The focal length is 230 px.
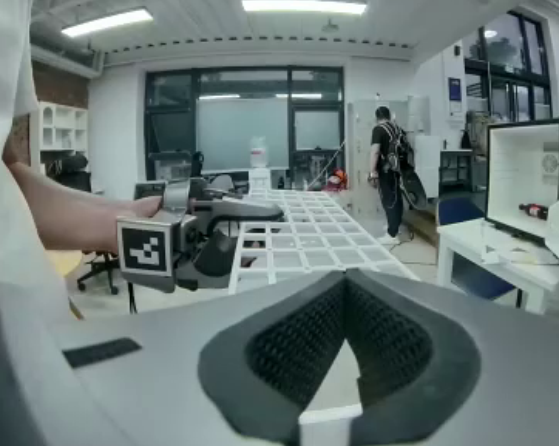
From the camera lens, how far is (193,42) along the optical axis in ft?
10.22

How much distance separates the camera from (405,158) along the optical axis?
2.28 metres

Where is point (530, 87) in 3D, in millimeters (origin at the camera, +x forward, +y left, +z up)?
(2551, -5311, 2642)

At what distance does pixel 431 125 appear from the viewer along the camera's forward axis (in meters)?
3.12

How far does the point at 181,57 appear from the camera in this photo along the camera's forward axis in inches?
130.33

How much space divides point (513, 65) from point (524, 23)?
1306mm

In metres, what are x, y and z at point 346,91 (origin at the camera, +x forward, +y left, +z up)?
(3.202, -1.005, 2.072)

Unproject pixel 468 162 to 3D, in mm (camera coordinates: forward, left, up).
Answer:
(3107, -3259, 902)

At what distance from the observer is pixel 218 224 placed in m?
0.28

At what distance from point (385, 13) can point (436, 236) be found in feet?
9.29

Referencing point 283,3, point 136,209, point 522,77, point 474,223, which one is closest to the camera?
point 136,209

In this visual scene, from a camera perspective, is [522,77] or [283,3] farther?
[522,77]

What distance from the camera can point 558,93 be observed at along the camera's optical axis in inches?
87.30

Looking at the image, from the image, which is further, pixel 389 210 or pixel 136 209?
pixel 389 210

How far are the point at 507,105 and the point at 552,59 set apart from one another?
199.6cm

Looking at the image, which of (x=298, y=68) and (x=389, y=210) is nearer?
(x=389, y=210)

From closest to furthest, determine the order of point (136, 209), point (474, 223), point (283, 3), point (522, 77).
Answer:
point (136, 209)
point (474, 223)
point (283, 3)
point (522, 77)

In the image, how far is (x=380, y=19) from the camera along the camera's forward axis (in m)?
2.03

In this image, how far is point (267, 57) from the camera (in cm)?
321.0

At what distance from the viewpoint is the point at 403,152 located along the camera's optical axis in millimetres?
2264

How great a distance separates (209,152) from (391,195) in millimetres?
2997

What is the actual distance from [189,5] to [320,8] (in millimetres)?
1638

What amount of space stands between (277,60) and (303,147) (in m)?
1.53
